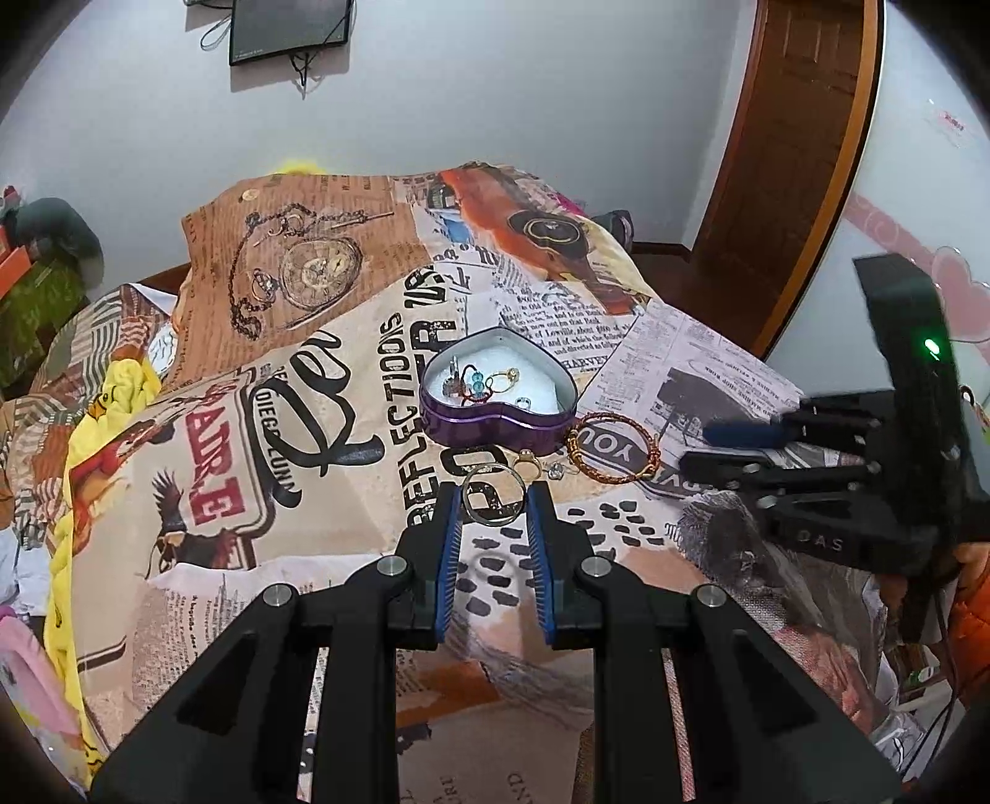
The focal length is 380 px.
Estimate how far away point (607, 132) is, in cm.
133.8
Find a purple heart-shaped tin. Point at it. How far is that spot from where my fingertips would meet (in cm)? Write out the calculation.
Where the fingertips would meet: pixel (495, 497), depth ≈ 13.1 cm
Purple heart-shaped tin: pixel (500, 422), depth ≈ 23.2 cm
Ahead = object depth − fingertip depth = 23.2 − 13.1 = 10.1 cm
Right of the fingertips ≈ 0.3 cm
Down from the fingertips ≈ -2.0 cm
Distance = √(ahead² + right² + down²) = √(10.1² + 0.3² + (-2.0)²) = 10.3 cm
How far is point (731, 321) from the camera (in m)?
1.647
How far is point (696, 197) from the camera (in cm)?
176.6
